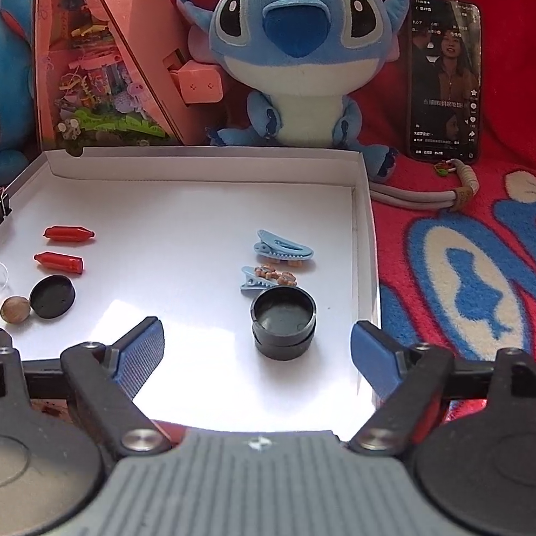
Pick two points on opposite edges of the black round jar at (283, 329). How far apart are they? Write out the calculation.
Real size ≈ 4.1 cm
Edge pixels: (283, 285), (283, 360)
Size in pixels = 360 - 285 = 75 px
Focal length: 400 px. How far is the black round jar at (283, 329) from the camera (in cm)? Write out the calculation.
Distance = focal length * real size / size in pixels = 400 * 4.1 / 75 = 21.9 cm
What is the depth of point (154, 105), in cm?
32.4
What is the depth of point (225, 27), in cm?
28.6
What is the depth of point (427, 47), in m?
0.330
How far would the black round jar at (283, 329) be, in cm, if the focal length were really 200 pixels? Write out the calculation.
Distance = focal length * real size / size in pixels = 200 * 4.1 / 75 = 10.9 cm
